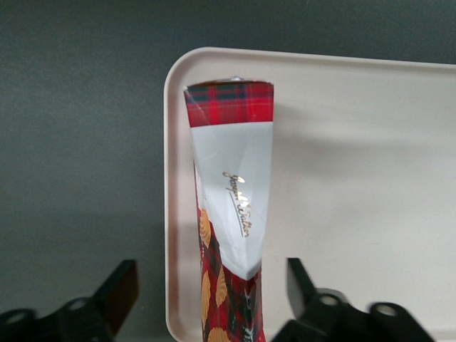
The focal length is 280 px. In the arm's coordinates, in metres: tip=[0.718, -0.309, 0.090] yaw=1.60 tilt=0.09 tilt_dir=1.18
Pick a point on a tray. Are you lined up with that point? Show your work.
Tray: pixel (363, 201)
Going straight down, the gripper lands at: (209, 263)
Gap right in the picture ≈ 0.141 m
Gap up in the picture ≈ 0.008 m
Picture right, in the arm's axes = (cos(yaw), sin(yaw)) = (cos(1.60), sin(1.60)) = (-0.029, 1.000)
Picture up, in the arm's axes = (-sin(yaw), cos(yaw)) = (-1.000, -0.029)
Move = gap right × picture right + gap up × picture up = 0.141 × (-0.029, 1.000) + 0.008 × (-1.000, -0.029) = (-0.012, 0.141) m
Goal = tip + move = (0.718, -0.309) + (-0.012, 0.141) = (0.706, -0.168) m
Distance to move = √((-0.012)² + 0.141²) = 0.142 m
Lined up (within 0.02 m)? 0.142 ≥ 0.02, so no
